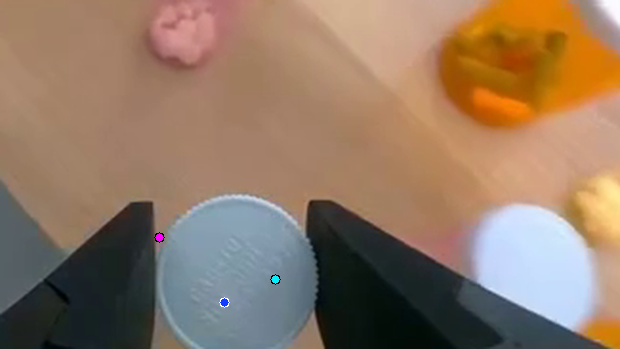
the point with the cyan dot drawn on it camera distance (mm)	98
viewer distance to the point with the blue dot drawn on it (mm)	97
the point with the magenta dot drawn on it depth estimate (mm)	169
